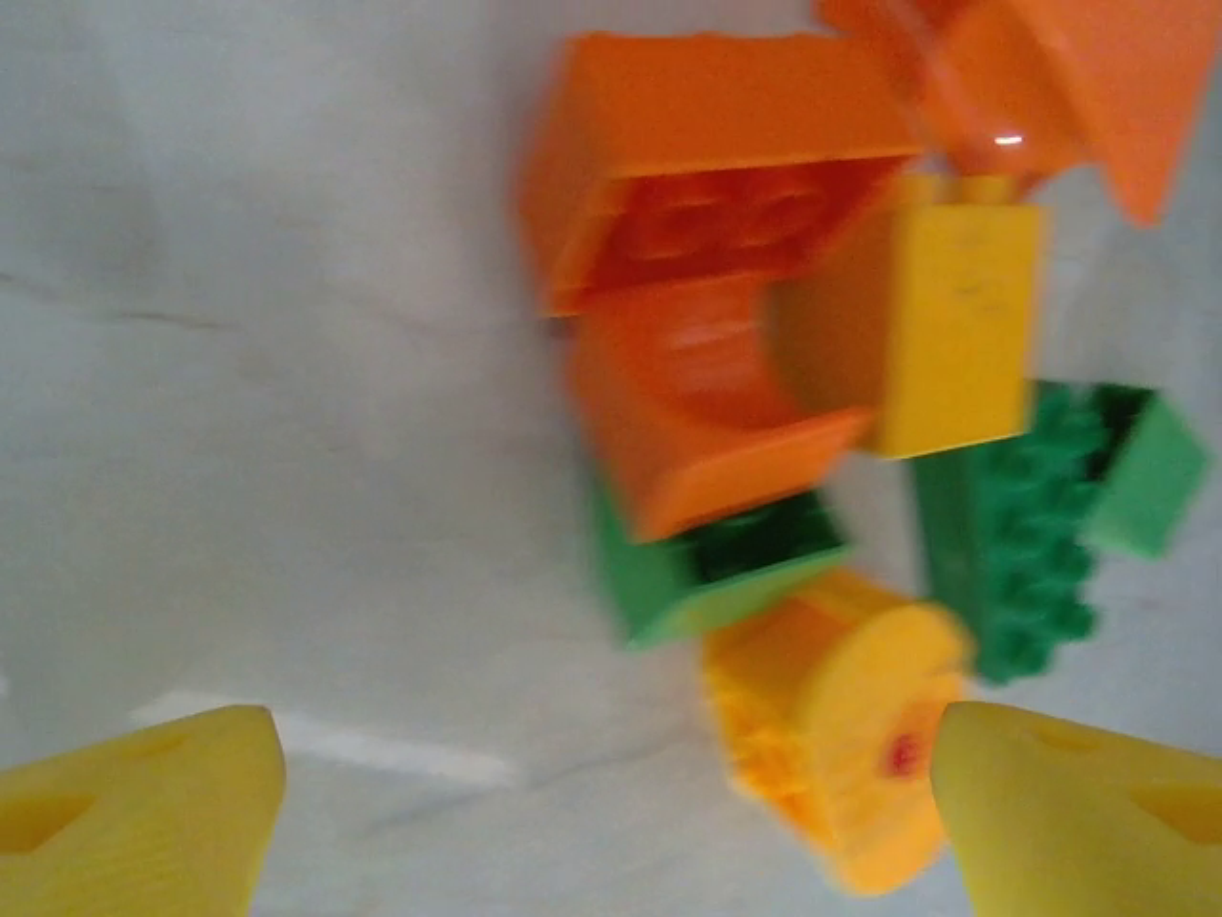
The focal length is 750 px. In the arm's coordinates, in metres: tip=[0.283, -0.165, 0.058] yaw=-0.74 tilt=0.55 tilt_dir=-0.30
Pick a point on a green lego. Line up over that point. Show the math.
Green lego: pixel (690, 583)
Going straight down, the gripper lands at: (490, 621)
Offset right in the picture ≈ 0.020 m
Offset up in the picture ≈ 0.014 m
Picture right, in the arm's axes = (cos(yaw), sin(yaw)) = (cos(-0.74), sin(-0.74)) = (0.738, -0.674)
Picture up, in the arm's axes = (-sin(yaw), cos(yaw)) = (0.674, 0.738)
Move = offset right · picture right + offset up · picture up = 0.020 · (0.738, -0.674) + 0.014 · (0.674, 0.738) = (0.024, -0.003) m
Goal = tip + move = (0.283, -0.165) + (0.024, -0.003) = (0.307, -0.168) m
Length of the move = √(0.024² + (-0.003)²) = 0.024 m
Lined up already (within 0.02 m)? 0.024 ≥ 0.02, so no
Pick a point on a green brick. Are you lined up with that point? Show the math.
Green brick: pixel (1007, 505)
Going straight down, the gripper lands at: (490, 621)
Offset right in the picture ≈ 0.103 m
Offset up in the picture ≈ 0.012 m
Picture right, in the arm's axes = (cos(yaw), sin(yaw)) = (cos(-0.74), sin(-0.74)) = (0.738, -0.674)
Picture up, in the arm's axes = (-sin(yaw), cos(yaw)) = (0.674, 0.738)
Move = offset right · picture right + offset up · picture up = 0.103 · (0.738, -0.674) + 0.012 · (0.674, 0.738) = (0.084, -0.061) m
Goal = tip + move = (0.283, -0.165) + (0.084, -0.061) = (0.367, -0.226) m
Length of the move = √(0.084² + (-0.061)²) = 0.104 m
Lined up (within 0.02 m)? 0.104 ≥ 0.02, so no
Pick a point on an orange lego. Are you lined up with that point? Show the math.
Orange lego: pixel (694, 157)
Going straight down, the gripper lands at: (490, 621)
Offset right in the picture ≈ 0.013 m
Offset up in the picture ≈ 0.069 m
Picture right, in the arm's axes = (cos(yaw), sin(yaw)) = (cos(-0.74), sin(-0.74)) = (0.738, -0.674)
Picture up, in the arm's axes = (-sin(yaw), cos(yaw)) = (0.674, 0.738)
Move = offset right · picture right + offset up · picture up = 0.013 · (0.738, -0.674) + 0.069 · (0.674, 0.738) = (0.056, 0.042) m
Goal = tip + move = (0.283, -0.165) + (0.056, 0.042) = (0.339, -0.123) m
Length of the move = √(0.056² + 0.042²) = 0.070 m
Lined up (within 0.02 m)? 0.070 ≥ 0.02, so no
